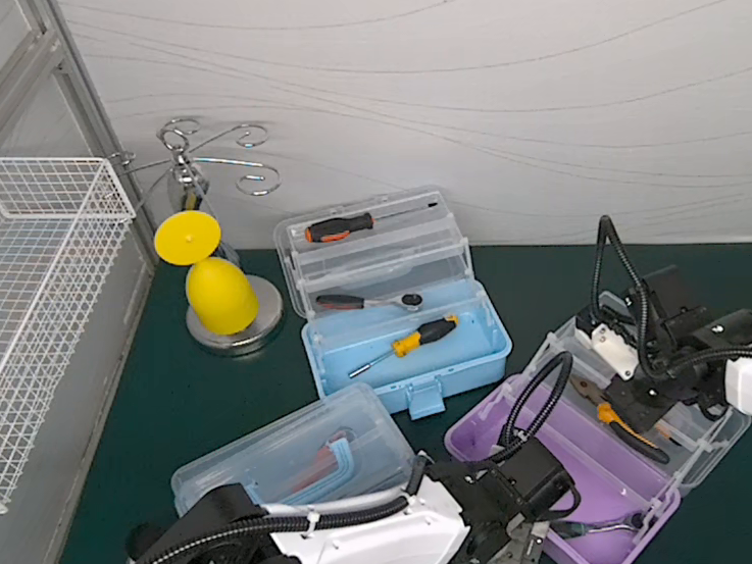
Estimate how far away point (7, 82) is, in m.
0.866
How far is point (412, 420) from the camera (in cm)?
102.4
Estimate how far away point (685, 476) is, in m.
0.875
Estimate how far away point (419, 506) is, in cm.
58.6
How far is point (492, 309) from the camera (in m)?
1.070
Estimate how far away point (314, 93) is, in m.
1.041
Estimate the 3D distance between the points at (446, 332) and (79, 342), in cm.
51.6
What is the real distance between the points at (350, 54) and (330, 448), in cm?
51.6
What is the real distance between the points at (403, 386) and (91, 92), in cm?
58.3
